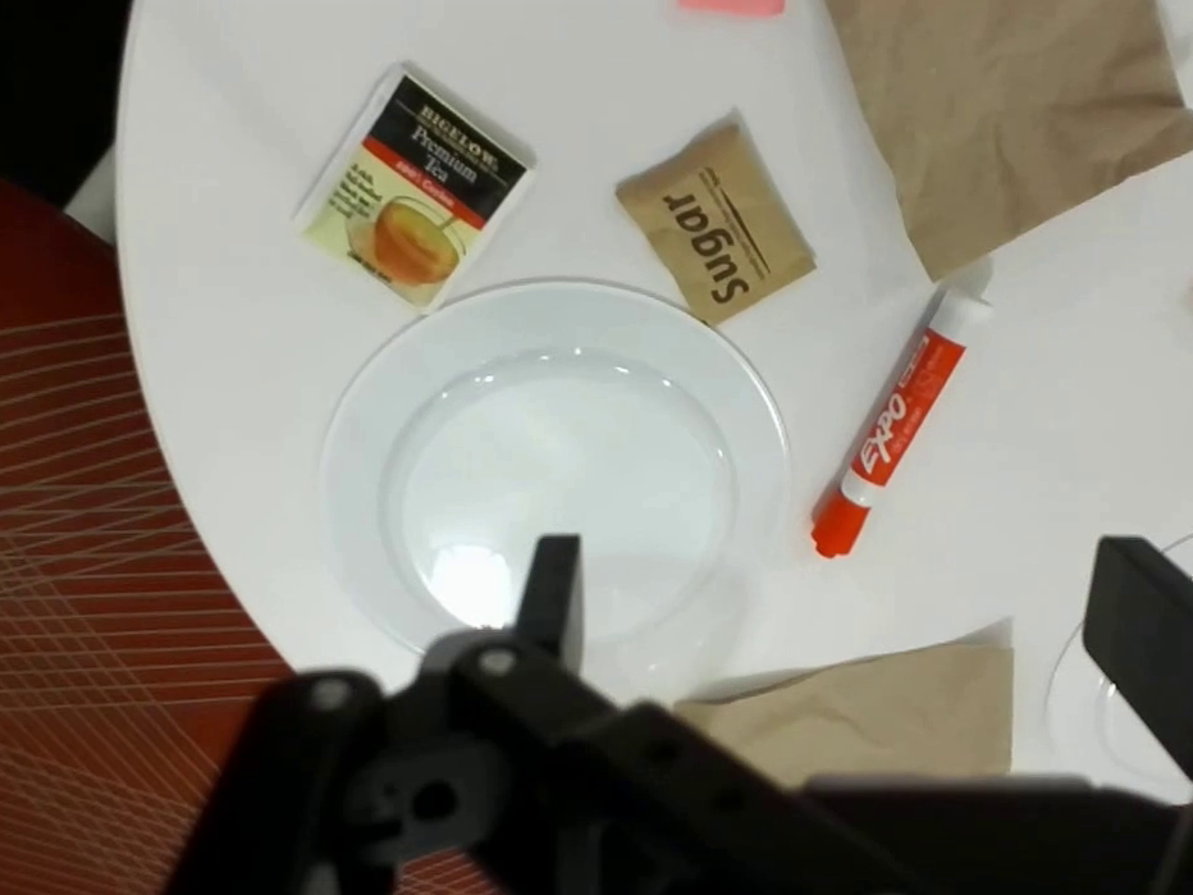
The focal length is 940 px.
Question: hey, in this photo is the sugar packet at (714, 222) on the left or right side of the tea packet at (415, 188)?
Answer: right

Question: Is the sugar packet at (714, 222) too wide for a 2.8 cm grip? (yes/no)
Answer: yes

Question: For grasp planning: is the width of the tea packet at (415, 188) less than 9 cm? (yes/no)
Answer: yes

